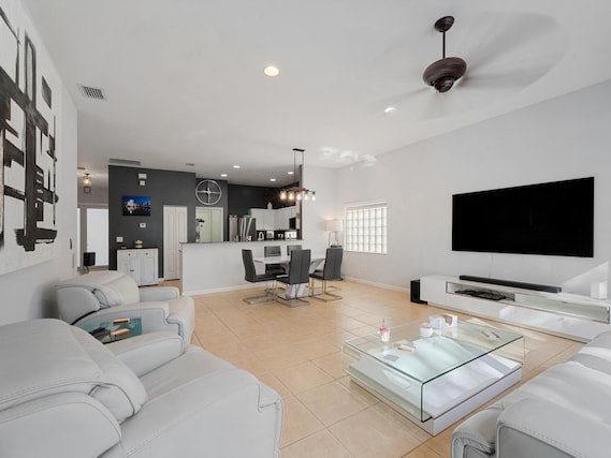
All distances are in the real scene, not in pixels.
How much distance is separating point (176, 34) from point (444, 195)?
4.41m

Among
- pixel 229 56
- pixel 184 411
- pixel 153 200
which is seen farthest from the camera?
pixel 153 200

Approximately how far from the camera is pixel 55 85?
2403 mm

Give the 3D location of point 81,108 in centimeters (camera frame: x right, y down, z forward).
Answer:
(-293, -157, 346)

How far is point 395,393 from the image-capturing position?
6.57ft

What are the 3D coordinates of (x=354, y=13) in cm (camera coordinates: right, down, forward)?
(36, -161, 204)

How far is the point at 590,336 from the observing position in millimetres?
3029

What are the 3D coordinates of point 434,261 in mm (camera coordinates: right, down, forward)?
(2286, 574, 4908)

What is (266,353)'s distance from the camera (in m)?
2.80

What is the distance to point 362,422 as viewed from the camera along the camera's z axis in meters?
1.83

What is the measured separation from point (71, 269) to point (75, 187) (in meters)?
1.00

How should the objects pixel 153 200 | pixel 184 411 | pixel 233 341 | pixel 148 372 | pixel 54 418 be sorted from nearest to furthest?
pixel 54 418 < pixel 184 411 < pixel 148 372 < pixel 233 341 < pixel 153 200

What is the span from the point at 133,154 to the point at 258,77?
4068 mm

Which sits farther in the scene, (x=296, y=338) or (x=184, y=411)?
(x=296, y=338)

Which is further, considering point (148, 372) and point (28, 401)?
point (148, 372)

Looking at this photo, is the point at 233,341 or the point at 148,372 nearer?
the point at 148,372

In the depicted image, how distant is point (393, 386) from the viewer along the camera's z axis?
2.06 metres

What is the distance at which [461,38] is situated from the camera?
2.32 metres

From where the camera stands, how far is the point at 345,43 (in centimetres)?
235

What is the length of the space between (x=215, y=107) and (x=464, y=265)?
4.43 metres

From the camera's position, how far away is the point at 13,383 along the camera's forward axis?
700mm

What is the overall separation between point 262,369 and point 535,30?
12.1 ft

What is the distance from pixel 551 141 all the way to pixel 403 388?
3.67m
